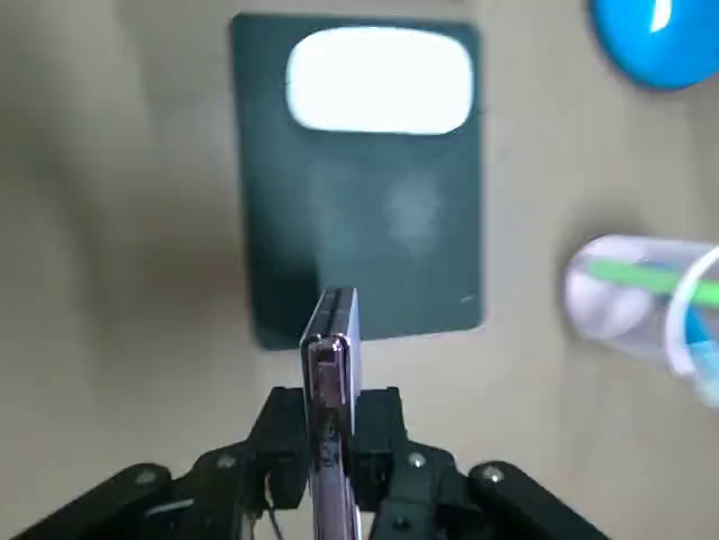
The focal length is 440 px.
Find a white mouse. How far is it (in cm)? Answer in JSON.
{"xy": [379, 82], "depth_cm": 25.4}
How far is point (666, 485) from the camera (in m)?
0.376
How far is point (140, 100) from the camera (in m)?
0.253
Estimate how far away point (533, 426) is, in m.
0.340
